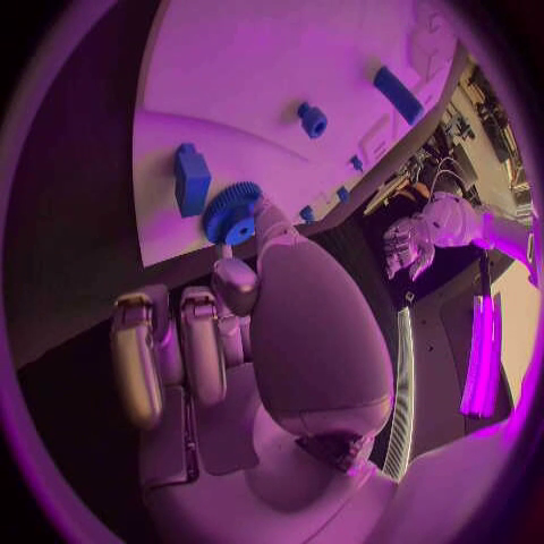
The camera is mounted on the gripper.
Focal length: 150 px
Measure how far the point at [177, 168] and the gear @ [232, 214] are from each other.
A. 6cm B. 4cm
-> A
Guess how far the small blue block @ [190, 177] is from the lens.
A. 5cm B. 11cm
-> A
The gear @ [232, 214] is it farther from camera than the point at [177, 168]?
A. Yes B. No
-> A
Distance between the small blue block @ [190, 177] and the point at [209, 238] please
A. 1cm B. 7cm C. 2cm D. 3cm
-> B
Depth to the point at [320, 127], please.
A. 4cm B. 7cm C. 2cm
-> B
From the camera, how far is the point at [141, 198]?
A. 7cm B. 46cm C. 13cm D. 24cm
-> A
If you measured from the camera, how much farther would the point at [209, 238] be than the point at [329, 113]?
A. 4cm B. 7cm
-> A
